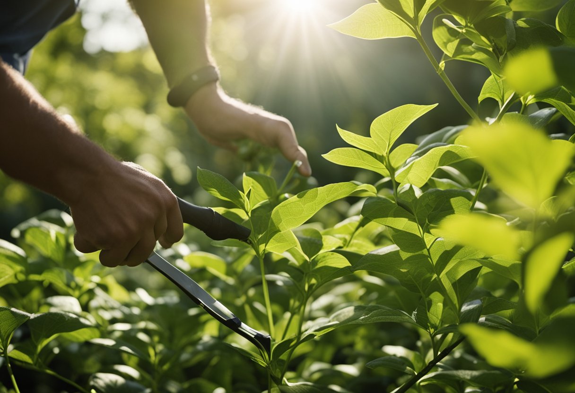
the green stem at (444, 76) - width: 7 mm
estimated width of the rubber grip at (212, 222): 29 mm
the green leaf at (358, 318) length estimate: 113 mm
